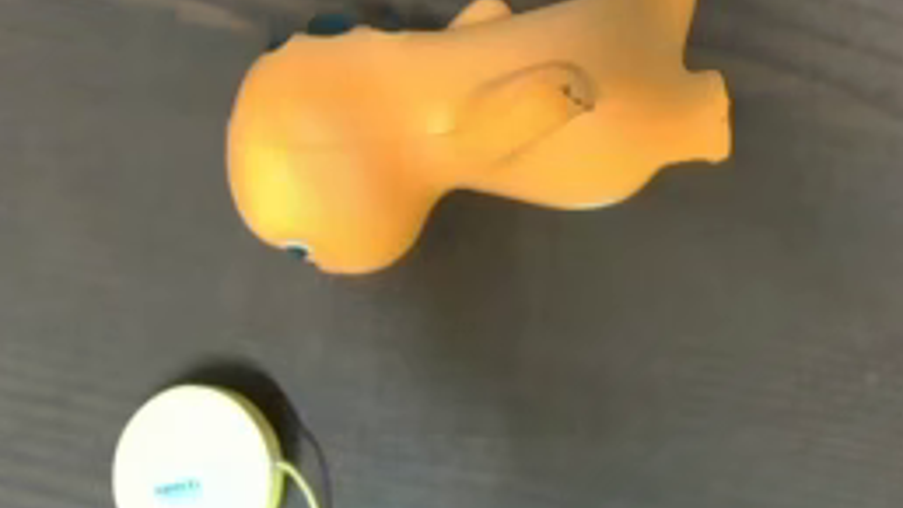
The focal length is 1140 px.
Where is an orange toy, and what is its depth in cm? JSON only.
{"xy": [533, 106], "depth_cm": 28.8}
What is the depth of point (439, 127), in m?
0.300
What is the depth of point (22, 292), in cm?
34.0
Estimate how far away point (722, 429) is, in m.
0.351
